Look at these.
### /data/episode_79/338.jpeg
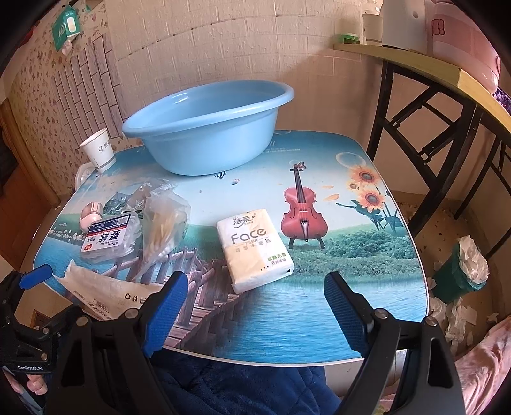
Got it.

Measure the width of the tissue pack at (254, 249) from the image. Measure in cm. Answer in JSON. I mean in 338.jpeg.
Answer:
{"result_cm": 4.6}
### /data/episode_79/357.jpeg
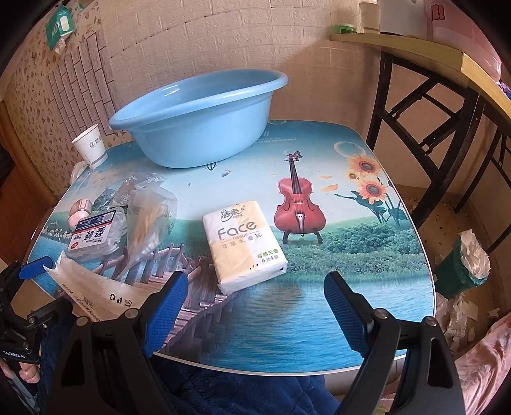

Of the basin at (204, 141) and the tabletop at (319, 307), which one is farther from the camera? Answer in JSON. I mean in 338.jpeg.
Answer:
{"result": "basin"}
